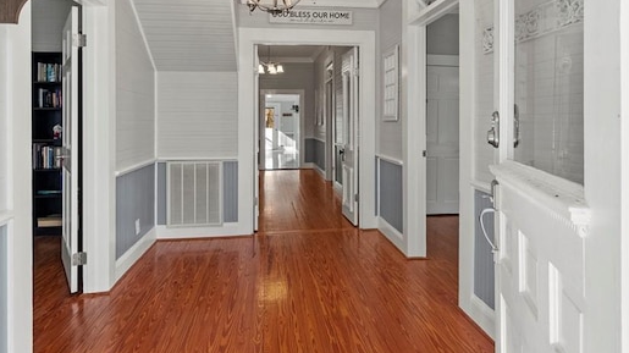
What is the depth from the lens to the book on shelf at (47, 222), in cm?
416.0
